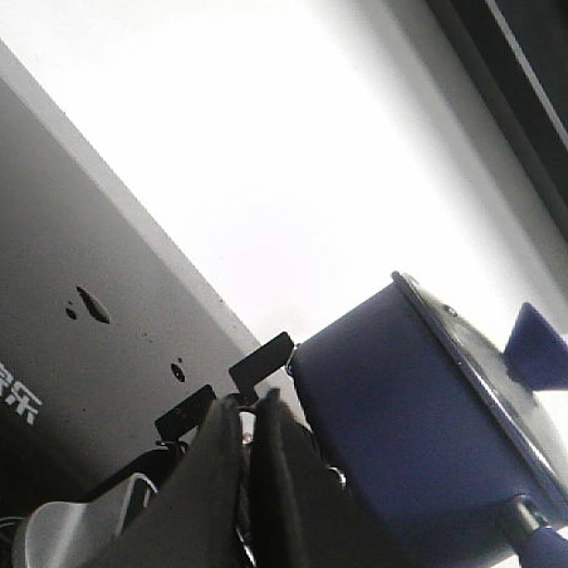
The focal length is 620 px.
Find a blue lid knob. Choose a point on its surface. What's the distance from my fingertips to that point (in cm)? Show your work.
Where the fingertips would meet: at (248, 446), depth ≈ 11.6 cm
Blue lid knob: at (542, 361), depth ≈ 34.5 cm
Forward = object depth − fingertip depth = 34.5 − 11.6 = 22.9 cm
Right of the fingertips ≈ 16.1 cm
Down from the fingertips ≈ 1.7 cm
Distance = √(forward² + right² + down²) = √(22.9² + 16.1² + 1.7²) = 28.0 cm
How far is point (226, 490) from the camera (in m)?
0.081
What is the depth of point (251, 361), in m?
0.433
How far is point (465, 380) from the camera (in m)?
0.297
